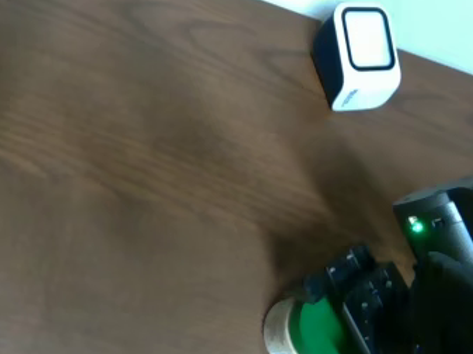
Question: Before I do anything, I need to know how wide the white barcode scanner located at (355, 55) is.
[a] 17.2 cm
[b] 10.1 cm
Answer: b

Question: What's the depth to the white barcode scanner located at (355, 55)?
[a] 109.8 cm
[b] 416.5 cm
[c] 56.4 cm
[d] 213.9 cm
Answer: c

